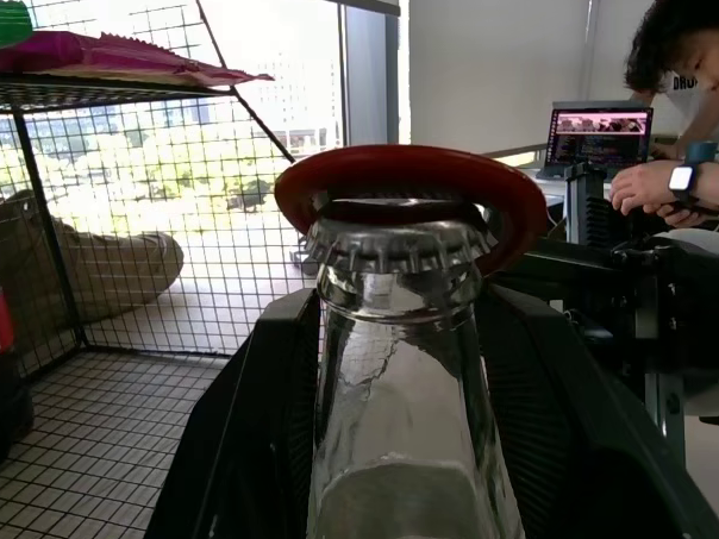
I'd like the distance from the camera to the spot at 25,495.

The range from the camera to the spot at 25,495 is 25.1 centimetres.

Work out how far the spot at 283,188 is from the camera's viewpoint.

The spot at 283,188 sits 7.4 centimetres from the camera.

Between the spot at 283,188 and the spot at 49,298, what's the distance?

The direct distance between the spot at 283,188 and the spot at 49,298 works out to 41.2 centimetres.

